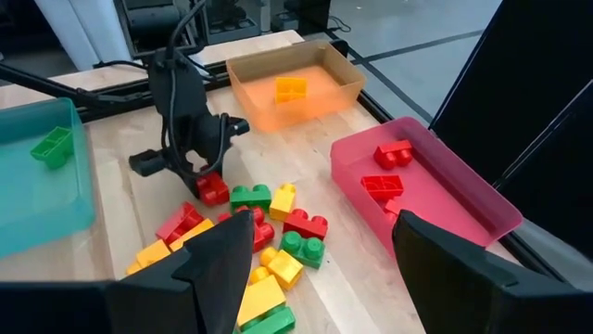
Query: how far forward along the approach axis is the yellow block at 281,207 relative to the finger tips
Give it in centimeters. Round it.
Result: 31
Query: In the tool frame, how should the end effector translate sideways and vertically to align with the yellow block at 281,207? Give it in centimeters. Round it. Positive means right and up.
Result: -4, -16
